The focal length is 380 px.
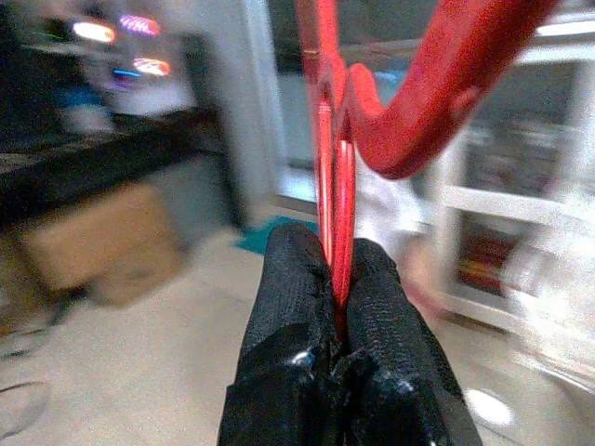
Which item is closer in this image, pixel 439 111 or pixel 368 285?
pixel 439 111

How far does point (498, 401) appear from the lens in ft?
2.869

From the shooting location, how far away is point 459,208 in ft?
3.013

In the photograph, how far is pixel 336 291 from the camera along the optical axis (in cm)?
7.1

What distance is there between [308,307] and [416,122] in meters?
0.034

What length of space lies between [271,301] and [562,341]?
1.625ft

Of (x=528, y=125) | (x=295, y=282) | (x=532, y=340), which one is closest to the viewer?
(x=295, y=282)

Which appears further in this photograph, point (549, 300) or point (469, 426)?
point (549, 300)

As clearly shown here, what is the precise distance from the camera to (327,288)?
0.069 m

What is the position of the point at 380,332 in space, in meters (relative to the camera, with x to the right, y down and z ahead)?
(0.014, 0.019, 0.061)

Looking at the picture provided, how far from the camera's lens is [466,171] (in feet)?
2.991

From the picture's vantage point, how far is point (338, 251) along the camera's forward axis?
72 mm

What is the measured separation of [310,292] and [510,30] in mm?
48

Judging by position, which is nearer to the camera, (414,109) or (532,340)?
(414,109)

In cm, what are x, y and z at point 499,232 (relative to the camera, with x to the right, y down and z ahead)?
(51.5, 3.6, 93.5)

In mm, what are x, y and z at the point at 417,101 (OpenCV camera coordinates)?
(16, -15, 48)

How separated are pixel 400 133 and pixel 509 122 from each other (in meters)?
0.976

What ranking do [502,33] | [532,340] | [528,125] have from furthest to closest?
[528,125] → [532,340] → [502,33]

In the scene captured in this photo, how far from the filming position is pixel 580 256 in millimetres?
449

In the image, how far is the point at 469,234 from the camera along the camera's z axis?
97.4cm

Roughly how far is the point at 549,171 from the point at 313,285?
99.0 cm

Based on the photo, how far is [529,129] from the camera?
85.7 cm

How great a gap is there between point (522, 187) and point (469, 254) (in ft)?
0.717
